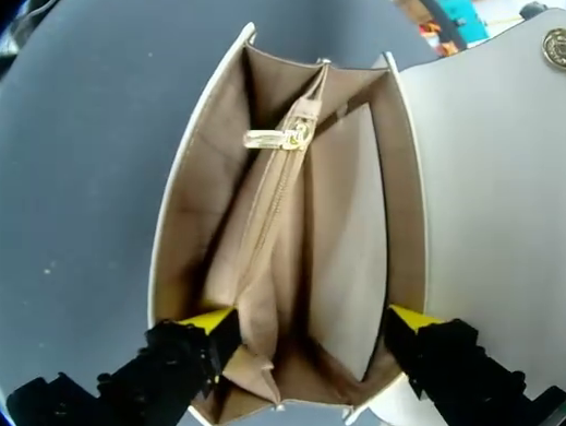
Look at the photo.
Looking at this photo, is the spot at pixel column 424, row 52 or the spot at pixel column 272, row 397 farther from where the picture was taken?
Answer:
It's the spot at pixel column 424, row 52.
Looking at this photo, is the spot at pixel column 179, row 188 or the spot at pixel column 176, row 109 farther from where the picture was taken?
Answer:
It's the spot at pixel column 176, row 109.
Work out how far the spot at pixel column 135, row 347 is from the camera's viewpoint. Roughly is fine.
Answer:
Estimated at 5in.
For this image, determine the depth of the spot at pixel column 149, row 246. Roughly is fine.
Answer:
About 6in.
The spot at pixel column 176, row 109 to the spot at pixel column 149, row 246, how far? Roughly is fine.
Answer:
Straight line: 4in.
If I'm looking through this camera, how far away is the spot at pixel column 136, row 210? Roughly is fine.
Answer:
6in or so.
